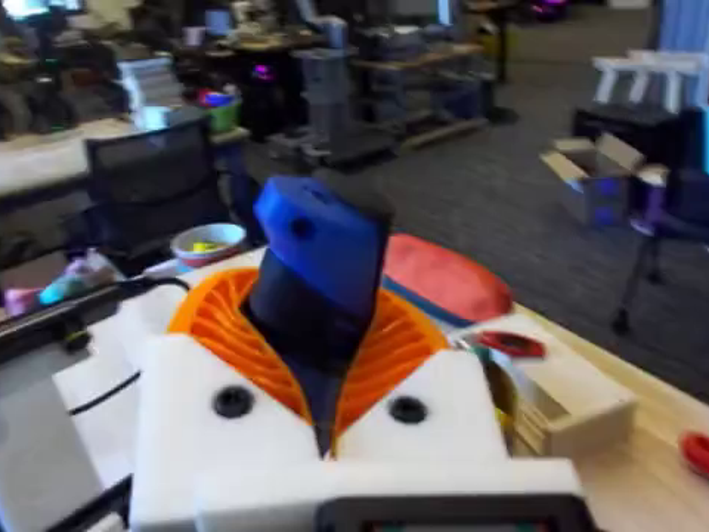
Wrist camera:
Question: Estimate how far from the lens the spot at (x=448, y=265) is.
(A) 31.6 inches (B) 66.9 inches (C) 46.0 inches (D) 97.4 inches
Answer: (A) 31.6 inches

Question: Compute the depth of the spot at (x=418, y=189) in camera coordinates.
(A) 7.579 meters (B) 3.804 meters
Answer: (B) 3.804 meters

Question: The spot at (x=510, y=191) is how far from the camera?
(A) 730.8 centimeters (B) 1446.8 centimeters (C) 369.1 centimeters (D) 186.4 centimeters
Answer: (C) 369.1 centimeters

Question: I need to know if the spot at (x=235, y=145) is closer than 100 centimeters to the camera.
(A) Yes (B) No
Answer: (B) No

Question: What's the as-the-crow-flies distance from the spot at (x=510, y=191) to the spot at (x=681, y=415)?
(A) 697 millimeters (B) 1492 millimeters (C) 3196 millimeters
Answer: (C) 3196 millimeters

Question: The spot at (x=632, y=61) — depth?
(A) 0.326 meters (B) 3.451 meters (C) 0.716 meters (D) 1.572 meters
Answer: (B) 3.451 meters

